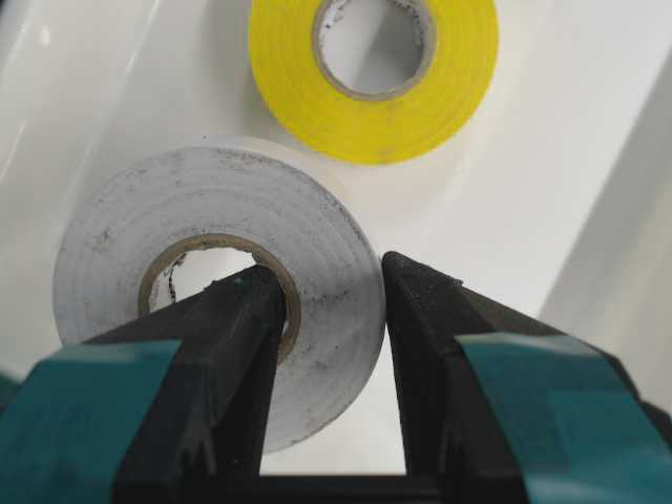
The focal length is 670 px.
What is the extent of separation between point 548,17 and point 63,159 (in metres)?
0.16

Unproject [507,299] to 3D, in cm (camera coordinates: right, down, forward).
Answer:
(6.1, 1.8, 22.6)

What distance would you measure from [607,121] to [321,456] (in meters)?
0.15

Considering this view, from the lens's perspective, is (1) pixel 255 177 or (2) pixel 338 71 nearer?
(1) pixel 255 177

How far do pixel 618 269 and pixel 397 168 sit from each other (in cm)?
8.1

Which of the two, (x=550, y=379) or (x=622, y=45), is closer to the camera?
(x=550, y=379)

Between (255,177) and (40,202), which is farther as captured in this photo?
(40,202)

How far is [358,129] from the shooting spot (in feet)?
0.66

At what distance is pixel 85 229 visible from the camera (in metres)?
0.13

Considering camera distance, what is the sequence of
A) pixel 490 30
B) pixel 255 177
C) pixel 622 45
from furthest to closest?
1. pixel 622 45
2. pixel 490 30
3. pixel 255 177

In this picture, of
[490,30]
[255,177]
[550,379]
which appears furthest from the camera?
[490,30]

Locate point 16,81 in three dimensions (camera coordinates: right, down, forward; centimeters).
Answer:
(-8.6, -4.6, 18.5)

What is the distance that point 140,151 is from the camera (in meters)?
0.22

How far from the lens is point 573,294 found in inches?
8.87

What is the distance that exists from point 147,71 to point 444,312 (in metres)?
0.15

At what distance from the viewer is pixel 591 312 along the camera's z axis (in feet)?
0.73

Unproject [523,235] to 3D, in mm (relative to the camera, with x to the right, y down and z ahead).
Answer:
(66, -4, 223)

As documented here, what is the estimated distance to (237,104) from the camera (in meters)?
0.22

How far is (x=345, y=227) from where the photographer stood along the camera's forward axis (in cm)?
12.7

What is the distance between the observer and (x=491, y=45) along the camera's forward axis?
7.76 inches

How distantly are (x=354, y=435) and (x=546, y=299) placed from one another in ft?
0.26

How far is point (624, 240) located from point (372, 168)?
0.287 feet

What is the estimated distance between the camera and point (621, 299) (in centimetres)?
21.8
